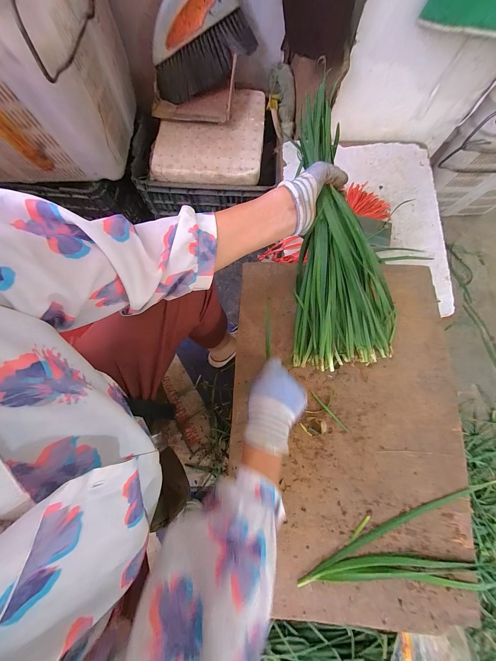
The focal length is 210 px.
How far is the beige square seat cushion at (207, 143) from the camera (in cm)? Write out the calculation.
Edges: (154, 142), (263, 142)
True size: about 33.8 cm
Size in the image = 263 - 154 = 109 px
Depth = focal length * true size / size in the image = 210 * 33.8 / 109 = 65.1 cm
